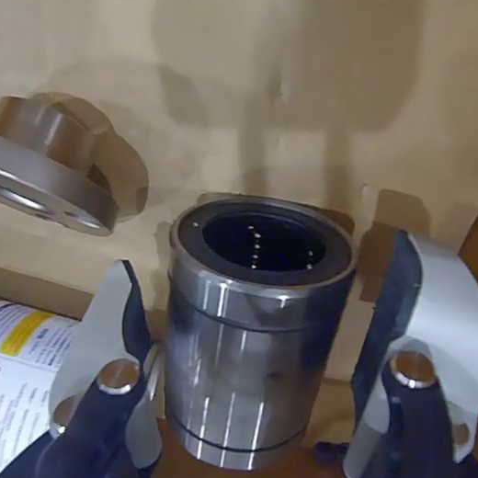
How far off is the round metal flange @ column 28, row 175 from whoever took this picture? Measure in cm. About 10.8 centimetres from the camera.
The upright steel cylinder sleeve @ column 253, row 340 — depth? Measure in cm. Close to 10.6 centimetres.
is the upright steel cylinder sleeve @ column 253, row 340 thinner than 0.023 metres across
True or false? false
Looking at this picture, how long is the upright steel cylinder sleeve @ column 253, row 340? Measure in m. My estimate is 0.079 metres.
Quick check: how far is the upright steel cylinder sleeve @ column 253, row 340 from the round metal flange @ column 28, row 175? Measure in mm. Around 69 millimetres, point to point.
